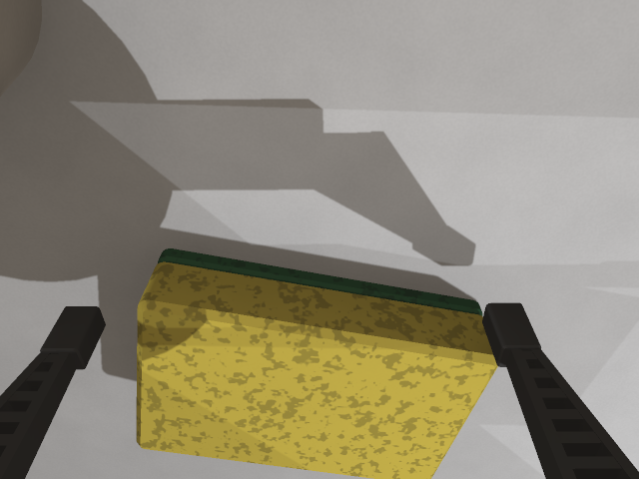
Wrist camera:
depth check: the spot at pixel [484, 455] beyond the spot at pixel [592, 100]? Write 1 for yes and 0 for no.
1
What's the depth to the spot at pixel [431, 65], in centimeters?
About 12.6 cm.
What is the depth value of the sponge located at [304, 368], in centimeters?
Roughly 14.8 cm from the viewpoint.
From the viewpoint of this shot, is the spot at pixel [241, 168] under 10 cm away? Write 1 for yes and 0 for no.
0
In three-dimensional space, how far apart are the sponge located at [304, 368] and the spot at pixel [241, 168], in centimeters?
That's roughly 6.0 cm.
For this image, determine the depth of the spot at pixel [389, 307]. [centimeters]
Looks like 15.5 cm.
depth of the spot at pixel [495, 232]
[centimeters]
It's roughly 15.3 cm from the lens.
